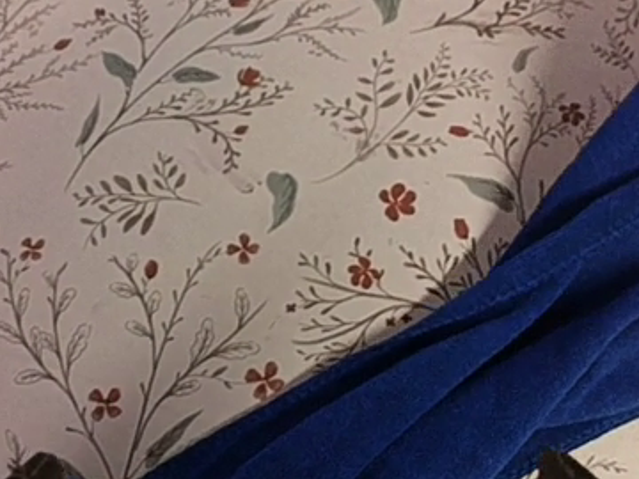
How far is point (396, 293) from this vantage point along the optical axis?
0.240 m

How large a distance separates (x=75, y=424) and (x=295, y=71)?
0.186 meters

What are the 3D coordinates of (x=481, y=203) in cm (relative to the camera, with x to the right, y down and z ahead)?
(7.1, -1.5, 25.7)

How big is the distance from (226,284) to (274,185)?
4.8cm

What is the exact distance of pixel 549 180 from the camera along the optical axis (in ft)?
0.862

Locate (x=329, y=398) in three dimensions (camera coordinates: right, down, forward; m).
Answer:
(0.004, 0.058, 0.218)

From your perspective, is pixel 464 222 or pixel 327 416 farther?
pixel 464 222

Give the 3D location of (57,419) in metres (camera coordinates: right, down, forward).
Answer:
(-0.101, 0.072, 0.214)

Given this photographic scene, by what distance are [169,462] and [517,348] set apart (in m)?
0.135

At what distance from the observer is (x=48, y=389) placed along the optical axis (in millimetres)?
218

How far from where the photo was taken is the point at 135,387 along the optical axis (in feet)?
0.725

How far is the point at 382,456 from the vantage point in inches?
7.70

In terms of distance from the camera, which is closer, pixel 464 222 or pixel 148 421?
pixel 148 421

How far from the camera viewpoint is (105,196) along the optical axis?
0.829 feet

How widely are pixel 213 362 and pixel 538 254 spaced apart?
13.2cm

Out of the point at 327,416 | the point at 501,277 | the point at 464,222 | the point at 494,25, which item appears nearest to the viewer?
the point at 327,416

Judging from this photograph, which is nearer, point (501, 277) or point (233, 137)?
point (501, 277)

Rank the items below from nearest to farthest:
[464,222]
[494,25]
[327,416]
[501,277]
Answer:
[327,416]
[501,277]
[464,222]
[494,25]

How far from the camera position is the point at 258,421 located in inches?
8.48

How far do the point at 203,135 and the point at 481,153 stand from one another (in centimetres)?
12.7

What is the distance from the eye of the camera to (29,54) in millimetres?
283

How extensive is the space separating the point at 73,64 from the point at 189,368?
166mm

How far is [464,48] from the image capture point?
292 millimetres
